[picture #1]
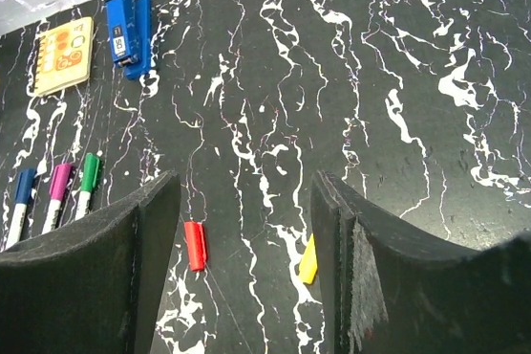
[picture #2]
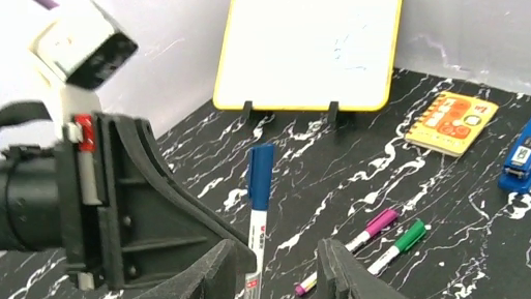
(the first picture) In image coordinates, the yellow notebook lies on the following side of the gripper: left.
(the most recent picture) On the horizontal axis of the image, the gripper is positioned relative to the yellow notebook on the left.
